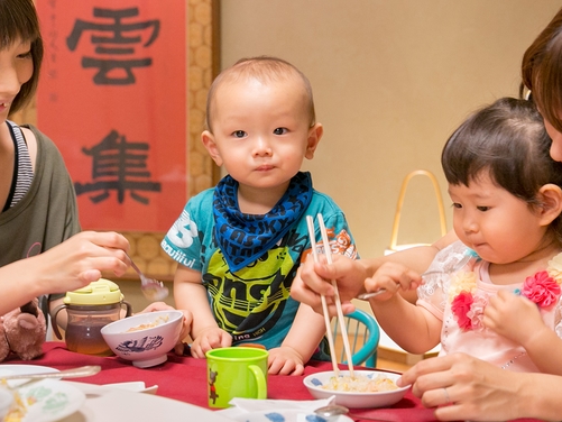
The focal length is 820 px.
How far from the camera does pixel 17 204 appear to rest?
74.6 inches

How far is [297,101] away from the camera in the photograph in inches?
71.9

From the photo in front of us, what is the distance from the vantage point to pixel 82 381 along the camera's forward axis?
4.51 ft

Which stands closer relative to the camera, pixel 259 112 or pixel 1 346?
pixel 1 346

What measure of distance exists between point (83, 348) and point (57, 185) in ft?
1.90

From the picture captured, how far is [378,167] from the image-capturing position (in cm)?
371

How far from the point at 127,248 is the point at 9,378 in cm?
42

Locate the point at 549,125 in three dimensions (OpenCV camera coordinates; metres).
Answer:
(0.43, -0.14, 1.34)

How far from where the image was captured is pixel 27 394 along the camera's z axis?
0.96m

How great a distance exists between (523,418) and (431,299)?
1.57ft

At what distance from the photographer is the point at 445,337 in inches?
60.2

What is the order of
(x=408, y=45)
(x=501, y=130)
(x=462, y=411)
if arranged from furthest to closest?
(x=408, y=45), (x=501, y=130), (x=462, y=411)

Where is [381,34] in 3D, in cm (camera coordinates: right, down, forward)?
(45, -79, 366)

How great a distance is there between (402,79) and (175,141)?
1051 mm

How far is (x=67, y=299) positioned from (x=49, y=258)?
0.13 metres

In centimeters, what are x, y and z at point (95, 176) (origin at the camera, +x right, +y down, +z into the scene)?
(-86, -16, 382)

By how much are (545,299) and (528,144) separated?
0.88ft

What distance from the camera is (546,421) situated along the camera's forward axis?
3.71 feet

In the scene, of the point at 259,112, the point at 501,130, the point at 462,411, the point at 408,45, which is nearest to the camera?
the point at 462,411

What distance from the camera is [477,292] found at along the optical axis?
1.50 metres

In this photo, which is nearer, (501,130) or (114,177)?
(501,130)

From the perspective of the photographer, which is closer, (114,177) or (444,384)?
(444,384)

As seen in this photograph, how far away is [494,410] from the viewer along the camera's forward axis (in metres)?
1.10
